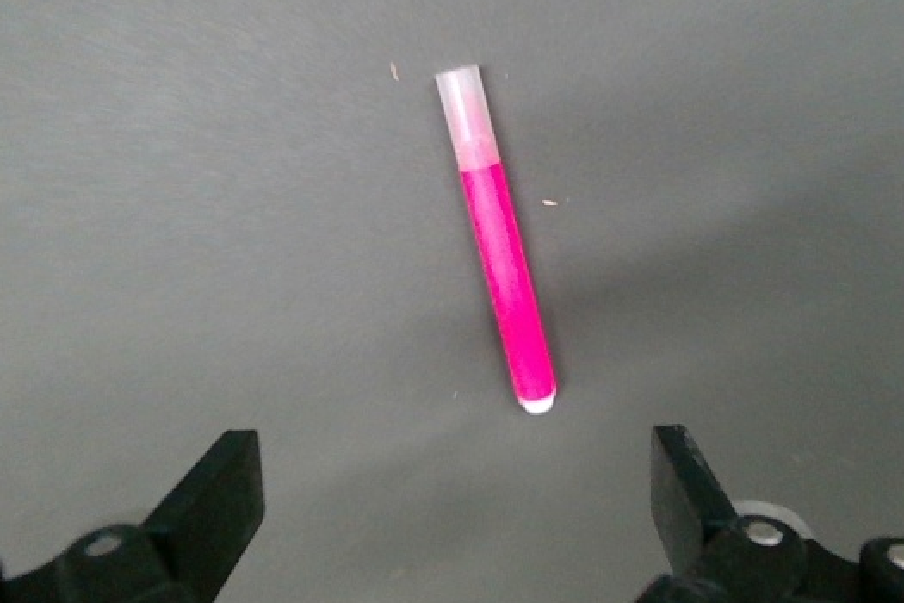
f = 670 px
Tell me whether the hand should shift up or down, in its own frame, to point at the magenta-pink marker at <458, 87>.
Up

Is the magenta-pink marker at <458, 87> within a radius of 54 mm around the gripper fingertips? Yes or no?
No

